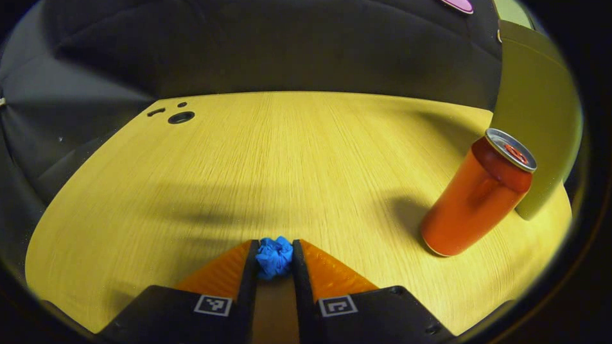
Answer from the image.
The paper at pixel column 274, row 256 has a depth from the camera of 11.8 cm.
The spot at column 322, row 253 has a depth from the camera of 12.1 cm.
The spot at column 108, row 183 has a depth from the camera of 17.0 cm.
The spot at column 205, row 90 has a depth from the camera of 38.6 cm.
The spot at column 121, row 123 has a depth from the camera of 34.8 cm.
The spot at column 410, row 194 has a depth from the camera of 21.2 cm.
